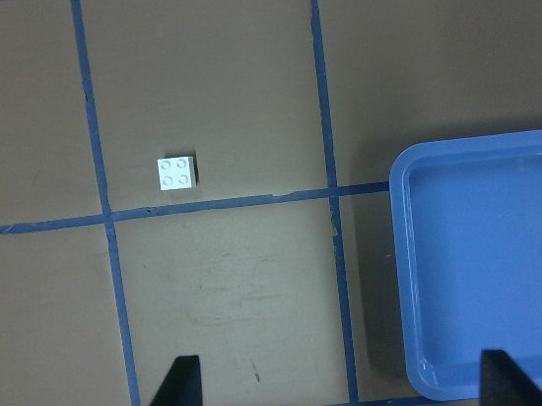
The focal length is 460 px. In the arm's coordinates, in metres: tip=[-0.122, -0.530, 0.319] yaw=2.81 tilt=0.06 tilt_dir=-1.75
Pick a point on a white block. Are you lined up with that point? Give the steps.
White block: at (176, 172)
Spot straight below the gripper: (318, 236)
Error right in the image ≈ -0.142 m
Error up in the image ≈ 0.072 m
Image right, in the arm's axes = (cos(yaw), sin(yaw)) = (cos(2.81), sin(2.81)) = (-0.946, 0.326)
Image up, in the arm's axes = (-sin(yaw), cos(yaw)) = (-0.326, -0.946)
Move = error right * image right + error up * image up = -0.142 * (-0.946, 0.326) + 0.072 * (-0.326, -0.946) = (0.111, -0.114) m
Target = tip + move = (-0.122, -0.530) + (0.111, -0.114) = (-0.011, -0.644) m
Distance to move = sqrt(0.111^2 + (-0.114)^2) = 0.159 m
Lined up (within 0.02 m)? 0.159 >= 0.02, so no
